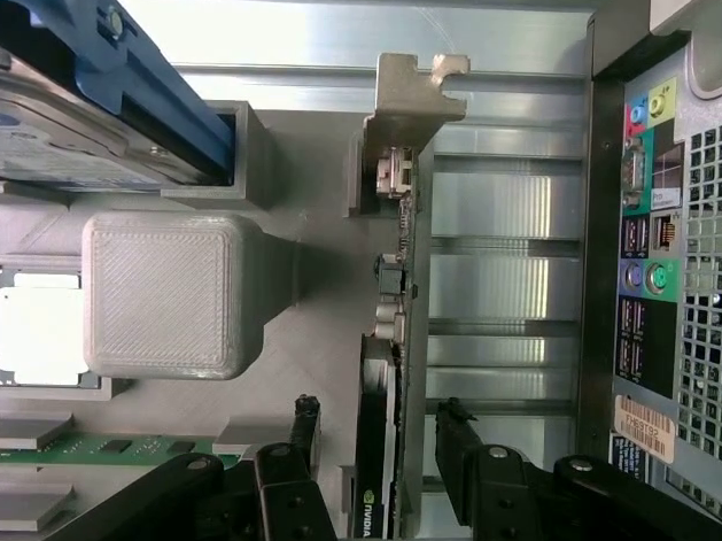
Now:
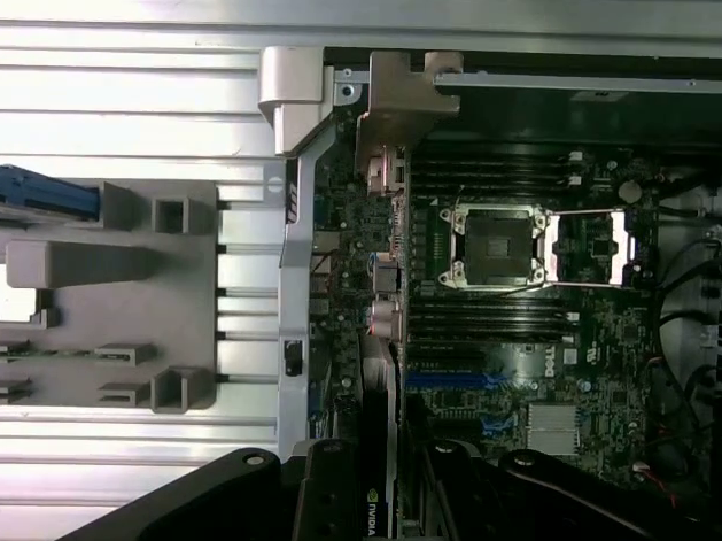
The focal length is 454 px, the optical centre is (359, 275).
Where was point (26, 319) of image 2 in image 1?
[74, 381]
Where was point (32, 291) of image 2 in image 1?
[84, 326]
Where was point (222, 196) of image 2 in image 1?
[439, 148]
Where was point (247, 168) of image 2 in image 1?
[487, 94]
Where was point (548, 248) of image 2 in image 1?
out of view
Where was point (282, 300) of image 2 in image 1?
out of view
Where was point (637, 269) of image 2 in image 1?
out of view
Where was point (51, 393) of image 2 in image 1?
hidden
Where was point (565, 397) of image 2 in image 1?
out of view
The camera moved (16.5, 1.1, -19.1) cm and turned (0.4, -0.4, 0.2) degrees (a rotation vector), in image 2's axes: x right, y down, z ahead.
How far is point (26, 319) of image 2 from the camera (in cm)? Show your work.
Same point in image 1: (74, 381)
Lens distortion: small
With the camera's turn undone = (74, 381) rotated by (-0.4, 0.4, -0.2) degrees = (78, 385)
Shift in y = 385 − 319 = 66 px
Pixels from centre = 385 − 275 = 110 px
Depth = (focal length × move down − pixels from centre × move ahead) / shift = (454 × 1.1 − 110 × (-19.1)) / 66 = (499.4 − (-2101)) / 66 = 2600.4 / 66 = 39.4 cm
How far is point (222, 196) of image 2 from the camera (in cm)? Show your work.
Same point in image 1: (439, 148)
Lens distortion: small
With the camera's turn undone = (439, 148) rotated by (-0.4, 0.4, -0.2) degrees = (442, 151)
Shift in x = 442 − 222 = 220 px
Pixels from centre = 442 − 359 = 83 px
Depth = (focal length × move right − pixels from centre × move ahead) / shift = (454 × 16.5 − 83 × (-19.1)) / 220 = (7491 − (-1585.3)) / 220 = 9076.3 / 220 = 41.3 cm
